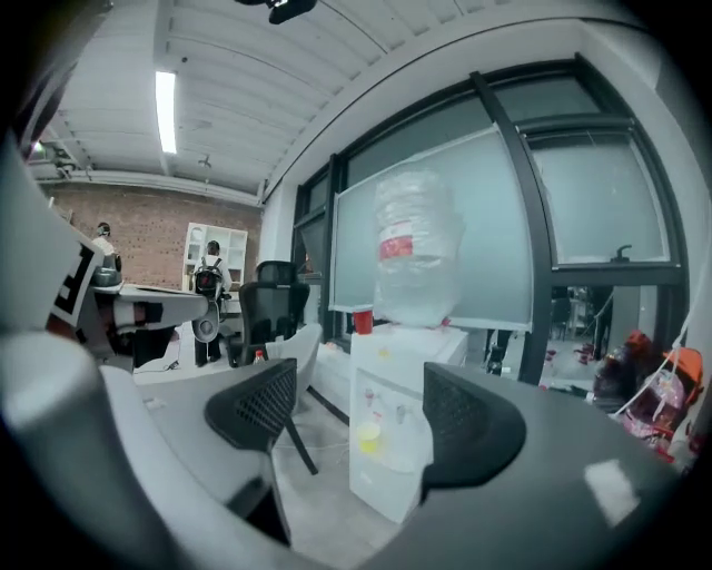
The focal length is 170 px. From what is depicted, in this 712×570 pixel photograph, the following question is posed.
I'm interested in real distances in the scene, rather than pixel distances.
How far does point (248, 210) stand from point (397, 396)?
363.9 centimetres

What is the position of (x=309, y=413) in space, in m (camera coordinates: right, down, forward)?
(-0.388, 1.045, 1.090)

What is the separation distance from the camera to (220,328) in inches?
40.71

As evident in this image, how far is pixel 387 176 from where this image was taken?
1282 mm

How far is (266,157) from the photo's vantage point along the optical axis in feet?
6.505

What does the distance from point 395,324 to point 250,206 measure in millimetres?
3530

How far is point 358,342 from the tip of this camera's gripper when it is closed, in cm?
40.2

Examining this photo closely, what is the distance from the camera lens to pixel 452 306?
44.8cm

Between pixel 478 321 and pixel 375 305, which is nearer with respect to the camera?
pixel 375 305

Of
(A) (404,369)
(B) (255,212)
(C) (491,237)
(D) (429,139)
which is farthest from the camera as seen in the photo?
(B) (255,212)

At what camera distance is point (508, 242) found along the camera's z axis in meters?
0.701

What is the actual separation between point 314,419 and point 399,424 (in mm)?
1006

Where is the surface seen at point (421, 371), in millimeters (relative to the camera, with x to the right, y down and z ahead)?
(142, 208, 345)

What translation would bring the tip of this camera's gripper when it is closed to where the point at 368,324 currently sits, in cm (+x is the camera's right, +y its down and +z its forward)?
(3.6, 7.6, 38.0)

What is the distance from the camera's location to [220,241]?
7.574 feet

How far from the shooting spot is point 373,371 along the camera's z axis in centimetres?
43.9

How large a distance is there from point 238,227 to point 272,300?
8.404ft

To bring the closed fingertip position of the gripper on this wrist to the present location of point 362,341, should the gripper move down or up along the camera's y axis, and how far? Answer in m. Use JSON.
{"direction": "down", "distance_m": 0.124}

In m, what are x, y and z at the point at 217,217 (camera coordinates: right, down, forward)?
(-2.536, -1.133, 2.373)

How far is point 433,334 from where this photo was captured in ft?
1.407

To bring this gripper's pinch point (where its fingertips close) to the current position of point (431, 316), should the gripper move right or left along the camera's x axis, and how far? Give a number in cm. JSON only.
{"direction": "right", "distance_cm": 21.1}

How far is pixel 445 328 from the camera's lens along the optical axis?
45.9cm

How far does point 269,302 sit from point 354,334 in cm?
77.2

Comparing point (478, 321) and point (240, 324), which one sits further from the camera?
point (240, 324)

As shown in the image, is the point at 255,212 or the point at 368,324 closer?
the point at 368,324

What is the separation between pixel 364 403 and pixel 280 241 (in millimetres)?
2331

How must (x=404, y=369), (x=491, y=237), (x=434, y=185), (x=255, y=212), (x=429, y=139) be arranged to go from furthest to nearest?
(x=255, y=212), (x=429, y=139), (x=491, y=237), (x=434, y=185), (x=404, y=369)
